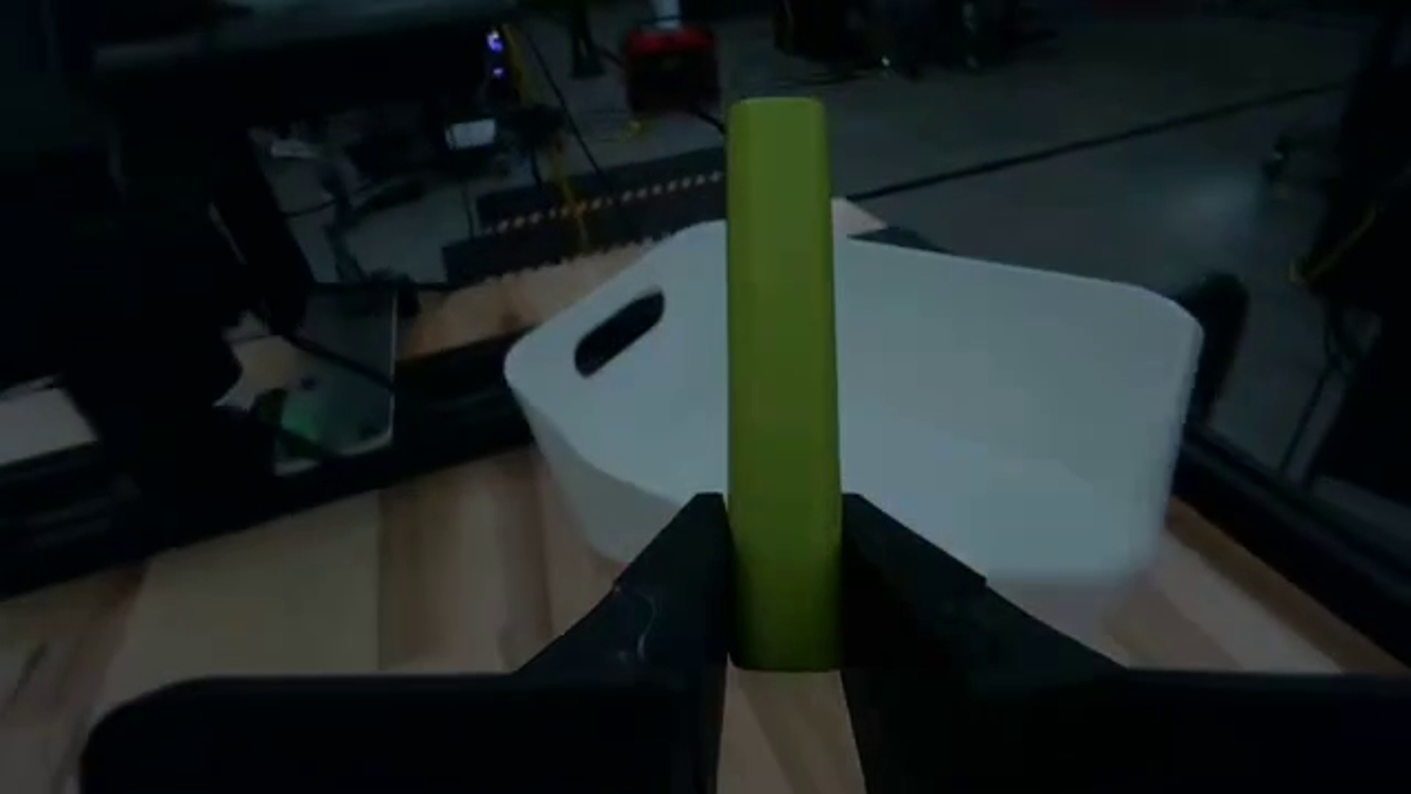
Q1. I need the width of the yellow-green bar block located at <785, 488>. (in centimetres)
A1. 1.4 cm.

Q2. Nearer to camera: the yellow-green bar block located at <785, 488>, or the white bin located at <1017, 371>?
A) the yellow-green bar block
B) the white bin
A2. A

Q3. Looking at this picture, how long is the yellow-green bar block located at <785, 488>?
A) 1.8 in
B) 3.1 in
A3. B

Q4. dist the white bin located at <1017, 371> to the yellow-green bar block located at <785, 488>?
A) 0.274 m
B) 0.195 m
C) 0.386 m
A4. B

